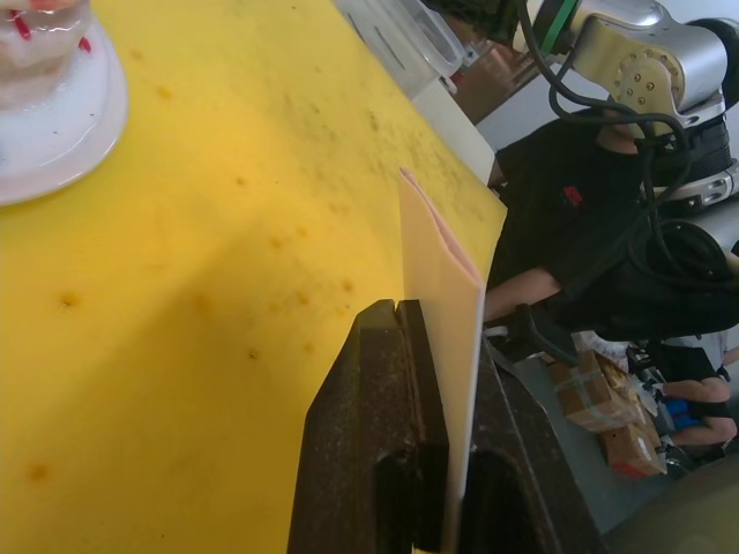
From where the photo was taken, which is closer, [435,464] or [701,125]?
[435,464]

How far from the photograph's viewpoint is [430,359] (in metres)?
0.063

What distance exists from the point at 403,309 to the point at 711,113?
0.301 meters

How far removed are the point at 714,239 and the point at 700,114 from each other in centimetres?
13.0

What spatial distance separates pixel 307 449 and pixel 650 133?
12.67 inches

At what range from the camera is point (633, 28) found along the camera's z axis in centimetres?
25.4

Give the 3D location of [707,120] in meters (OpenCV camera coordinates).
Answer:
(0.209, -0.096, 0.276)

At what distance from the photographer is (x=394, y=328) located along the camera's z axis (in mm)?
70

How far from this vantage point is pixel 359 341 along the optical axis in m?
0.068

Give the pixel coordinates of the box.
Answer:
(445,289)

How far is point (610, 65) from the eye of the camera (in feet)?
0.877

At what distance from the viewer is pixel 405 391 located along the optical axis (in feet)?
0.193

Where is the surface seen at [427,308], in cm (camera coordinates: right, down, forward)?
(0.9, 0.5, 6.9)

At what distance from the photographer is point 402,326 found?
2.79 inches

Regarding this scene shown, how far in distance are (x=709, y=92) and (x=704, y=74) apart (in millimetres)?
15

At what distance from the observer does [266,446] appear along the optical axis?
0.205 ft
